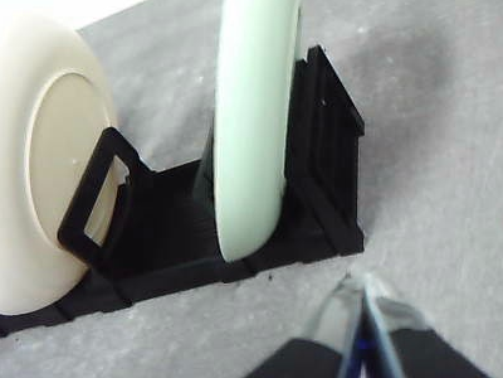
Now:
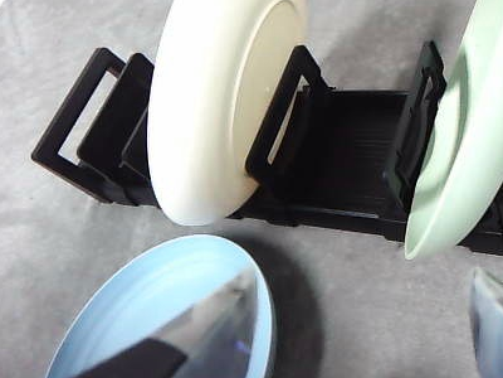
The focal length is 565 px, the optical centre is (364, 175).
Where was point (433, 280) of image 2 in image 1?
[272, 303]
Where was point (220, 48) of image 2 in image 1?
[3, 99]
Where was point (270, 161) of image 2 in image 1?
[98, 244]
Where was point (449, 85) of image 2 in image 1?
hidden
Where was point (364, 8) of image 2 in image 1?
[183, 109]
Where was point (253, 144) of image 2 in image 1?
[65, 215]
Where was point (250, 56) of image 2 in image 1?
[42, 113]
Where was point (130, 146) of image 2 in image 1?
out of view
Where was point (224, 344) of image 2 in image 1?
on the gripper
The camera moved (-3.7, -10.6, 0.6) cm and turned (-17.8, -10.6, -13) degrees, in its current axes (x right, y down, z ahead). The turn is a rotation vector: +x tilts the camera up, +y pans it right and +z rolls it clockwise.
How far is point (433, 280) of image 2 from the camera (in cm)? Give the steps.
Same point in image 1: (272, 303)
Lens distortion: small
With the camera's turn undone = (272, 303) rotated by (17.8, 10.6, 13) degrees = (372, 114)
Parallax in y = 114 - 280 = -166 px
Pixels from centre = 114 - 175 = -61 px
Depth = (focal length × move down - pixels from centre × move ahead) / parallax = (565 × (-10.6) - (-61) × 0.6) / (-166) = (-5989 - (-36.6)) / (-166) = -5952.4 / (-166) = 35.9 cm
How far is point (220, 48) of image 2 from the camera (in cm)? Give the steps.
Same point in image 1: (3, 99)
Lens distortion: small
With the camera's turn undone = (3, 99) rotated by (17.8, 10.6, 13) degrees = (151, -149)
Parallax in y = -149 - 48 = -197 px
Pixels from centre = -149 - 175 = -324 px
Depth = (focal length × move down - pixels from centre × move ahead) / parallax = (565 × (-10.6) - (-324) × 0.6) / (-197) = (-5989 - (-194.4)) / (-197) = -5794.6 / (-197) = 29.4 cm
